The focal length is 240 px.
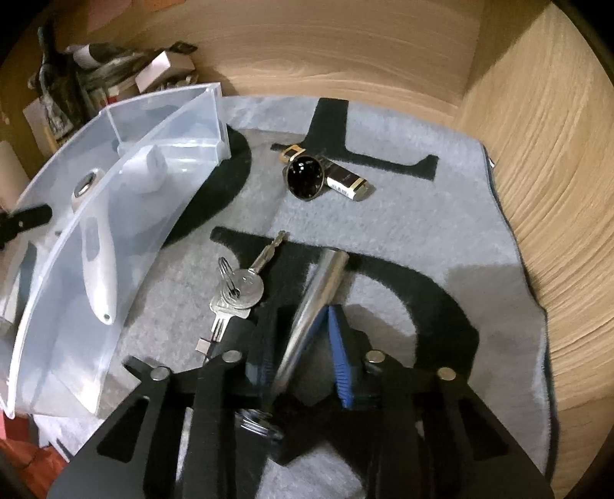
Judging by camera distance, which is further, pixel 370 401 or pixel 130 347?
pixel 130 347

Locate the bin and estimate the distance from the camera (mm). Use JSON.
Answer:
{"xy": [115, 215], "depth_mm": 102}

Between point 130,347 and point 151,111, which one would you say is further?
point 151,111

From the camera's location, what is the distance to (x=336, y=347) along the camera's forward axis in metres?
0.09

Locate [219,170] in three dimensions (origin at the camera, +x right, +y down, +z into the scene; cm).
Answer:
(-7.3, -7.5, 19.5)

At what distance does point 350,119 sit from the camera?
0.810ft

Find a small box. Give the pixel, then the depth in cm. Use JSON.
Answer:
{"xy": [346, 181], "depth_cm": 17.4}

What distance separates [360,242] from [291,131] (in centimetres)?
15.7

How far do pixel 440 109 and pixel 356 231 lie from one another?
29.7cm

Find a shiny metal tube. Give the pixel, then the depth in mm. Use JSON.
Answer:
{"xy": [315, 303], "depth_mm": 119}

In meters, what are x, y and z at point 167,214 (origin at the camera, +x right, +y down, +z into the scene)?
(-0.097, -0.029, 0.151)

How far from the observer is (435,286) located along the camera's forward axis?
0.13 metres

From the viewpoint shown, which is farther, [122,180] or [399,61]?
[399,61]

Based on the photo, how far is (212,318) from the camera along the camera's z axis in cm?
12.3

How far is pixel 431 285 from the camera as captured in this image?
134 mm

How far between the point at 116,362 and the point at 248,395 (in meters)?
0.10

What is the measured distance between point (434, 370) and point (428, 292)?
5.0 centimetres

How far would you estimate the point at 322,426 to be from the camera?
9.1 centimetres

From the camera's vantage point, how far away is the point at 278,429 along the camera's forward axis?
88 millimetres

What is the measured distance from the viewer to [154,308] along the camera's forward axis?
4.87 inches
